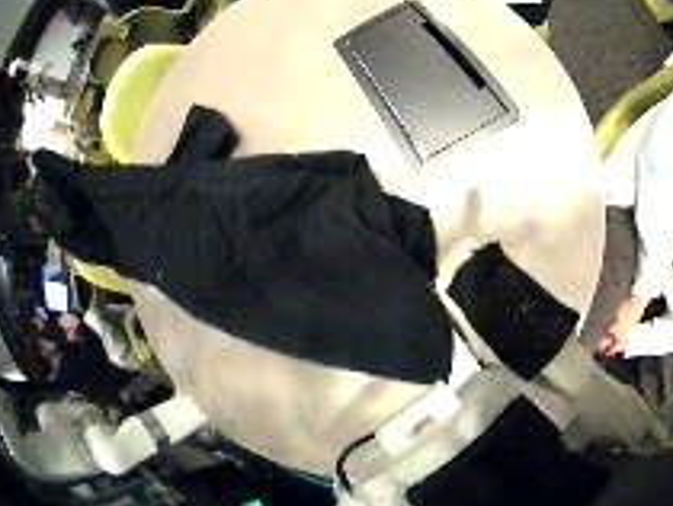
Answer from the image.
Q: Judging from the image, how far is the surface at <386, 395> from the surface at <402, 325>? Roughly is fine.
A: 10 cm
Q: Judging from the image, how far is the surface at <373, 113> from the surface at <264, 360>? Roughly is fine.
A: 36 cm
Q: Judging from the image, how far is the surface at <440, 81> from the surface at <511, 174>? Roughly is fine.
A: 13 cm
